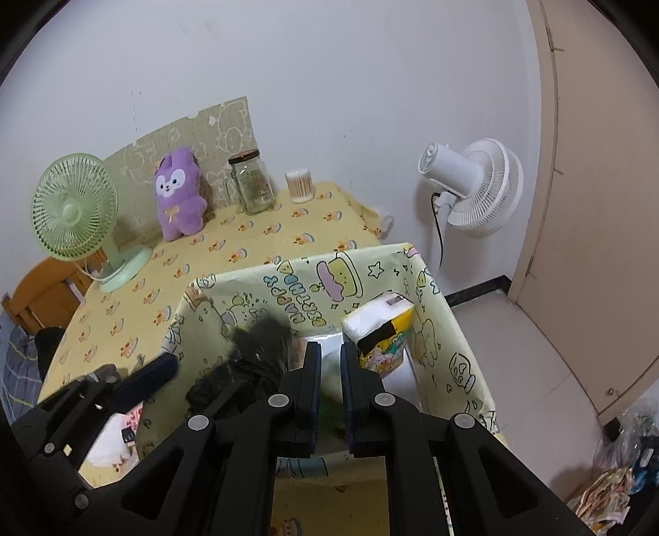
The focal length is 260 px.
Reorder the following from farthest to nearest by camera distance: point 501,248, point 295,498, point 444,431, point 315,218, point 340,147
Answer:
point 501,248
point 340,147
point 315,218
point 295,498
point 444,431

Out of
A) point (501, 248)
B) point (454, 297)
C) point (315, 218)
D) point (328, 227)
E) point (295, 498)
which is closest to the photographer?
point (295, 498)

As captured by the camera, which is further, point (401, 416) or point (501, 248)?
point (501, 248)

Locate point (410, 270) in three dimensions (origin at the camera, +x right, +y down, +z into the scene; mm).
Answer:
(62, 1, 191)

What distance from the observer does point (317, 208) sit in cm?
52.8

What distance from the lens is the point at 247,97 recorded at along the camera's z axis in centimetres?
50.9

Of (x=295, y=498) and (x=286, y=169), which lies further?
(x=286, y=169)

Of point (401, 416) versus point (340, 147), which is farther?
point (340, 147)

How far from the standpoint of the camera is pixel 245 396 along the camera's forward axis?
0.112 m

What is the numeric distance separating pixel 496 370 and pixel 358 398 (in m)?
1.134

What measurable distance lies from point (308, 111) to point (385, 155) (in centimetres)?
24.6

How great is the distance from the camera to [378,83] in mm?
548

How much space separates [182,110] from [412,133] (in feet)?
2.045

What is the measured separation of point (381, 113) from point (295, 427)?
0.725m

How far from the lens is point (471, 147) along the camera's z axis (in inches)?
23.65

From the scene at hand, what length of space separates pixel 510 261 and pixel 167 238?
4.589 ft

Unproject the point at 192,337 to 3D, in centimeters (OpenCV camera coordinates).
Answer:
(-11.0, 5.4, 18.0)

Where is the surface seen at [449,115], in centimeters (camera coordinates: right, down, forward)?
(36.4, -47.4, 62.4)

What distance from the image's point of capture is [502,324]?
3.428 feet

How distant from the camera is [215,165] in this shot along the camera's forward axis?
23.07 inches

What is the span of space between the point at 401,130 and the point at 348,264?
61.2 cm

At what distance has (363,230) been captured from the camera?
1.400ft

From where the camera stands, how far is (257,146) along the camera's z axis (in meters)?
0.587
